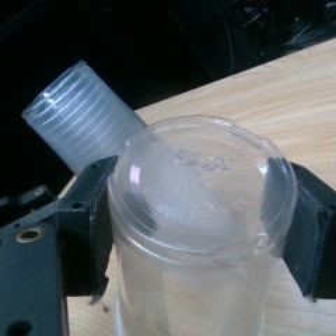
Question: Which is nearer in depth, the surface at <171, 192> or the surface at <198, 37>?
Answer: surface at <171, 192>

Question: In terms of depth, which comes first from the camera: the surface at <203, 241> or the surface at <90, 16>?
Answer: surface at <203, 241>

Question: Out of the surface at <210, 38> and the surface at <297, 101>, which is closer in?
Answer: surface at <297, 101>

Question: depth of the surface at <292, 90>
Give it in centimetres. Number only.
Answer: 36.9

